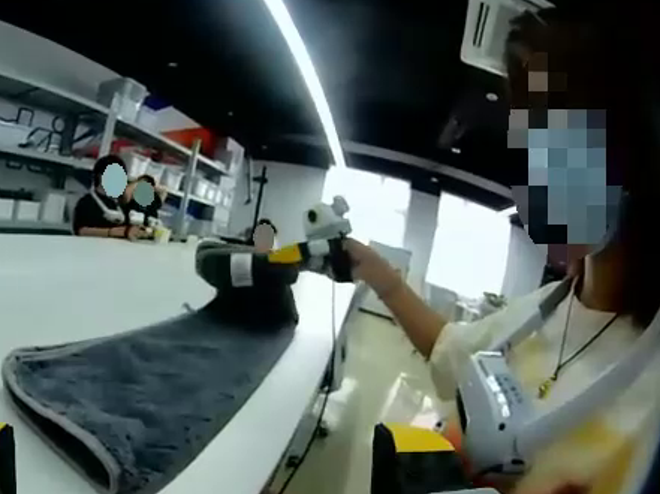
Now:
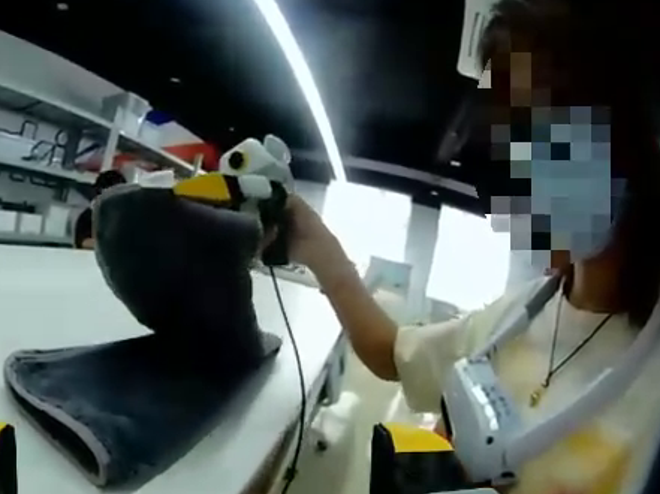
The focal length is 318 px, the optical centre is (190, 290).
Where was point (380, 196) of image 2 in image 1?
[380, 182]
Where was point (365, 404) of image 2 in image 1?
[366, 391]
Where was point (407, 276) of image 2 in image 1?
[407, 261]
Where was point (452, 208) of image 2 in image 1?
[452, 196]
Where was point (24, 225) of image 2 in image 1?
[22, 213]
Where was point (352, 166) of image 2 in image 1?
[351, 152]
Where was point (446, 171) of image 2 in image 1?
[446, 158]
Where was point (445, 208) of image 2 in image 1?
[445, 196]
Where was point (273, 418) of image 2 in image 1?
[284, 417]
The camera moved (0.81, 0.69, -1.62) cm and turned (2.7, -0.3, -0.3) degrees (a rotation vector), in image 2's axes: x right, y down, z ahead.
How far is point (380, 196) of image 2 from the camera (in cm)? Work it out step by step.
In image 1: (380, 182)
Lens distortion: too large to triangulate
Depth by eye ≈ 522.4 cm
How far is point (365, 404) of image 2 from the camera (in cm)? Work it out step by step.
In image 1: (366, 391)
Lens distortion: too large to triangulate
Depth by eye ≈ 221.1 cm
